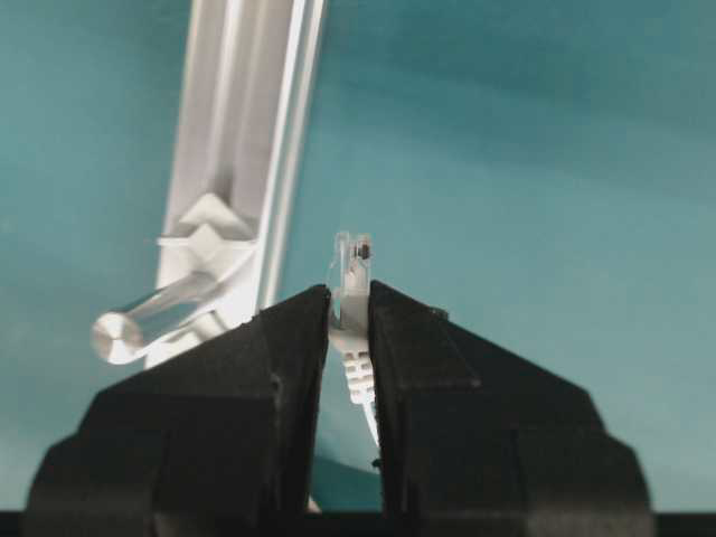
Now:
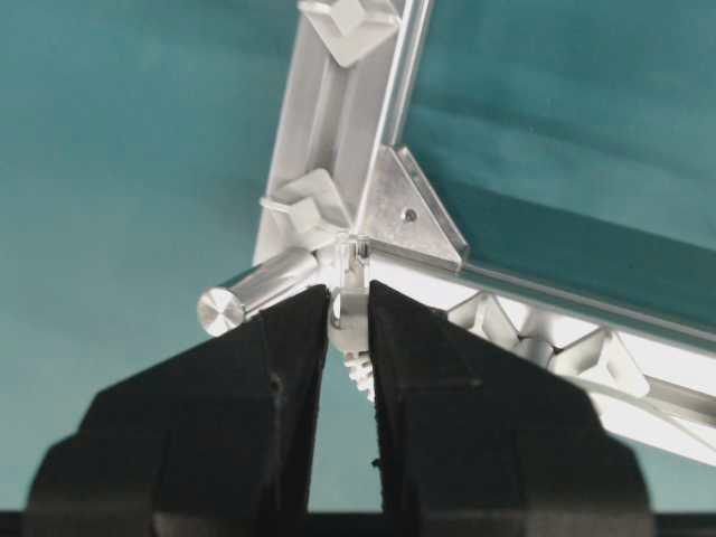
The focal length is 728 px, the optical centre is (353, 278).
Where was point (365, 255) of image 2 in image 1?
moved
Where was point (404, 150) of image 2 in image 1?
hidden
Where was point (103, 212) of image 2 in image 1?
out of view
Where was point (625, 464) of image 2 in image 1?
on the gripper
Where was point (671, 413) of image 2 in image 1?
out of view
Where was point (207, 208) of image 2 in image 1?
hidden
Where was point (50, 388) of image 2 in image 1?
out of view
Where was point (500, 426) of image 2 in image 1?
on the gripper
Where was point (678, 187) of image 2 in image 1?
hidden
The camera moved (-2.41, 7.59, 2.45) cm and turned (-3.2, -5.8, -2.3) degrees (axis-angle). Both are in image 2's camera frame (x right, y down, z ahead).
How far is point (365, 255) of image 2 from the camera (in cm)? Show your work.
Same point in image 1: it moved, so can't triangulate
Depth ≈ 14.2 cm
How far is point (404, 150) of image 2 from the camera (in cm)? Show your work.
Same point in image 1: hidden, so can't triangulate
Depth ≈ 21.5 cm
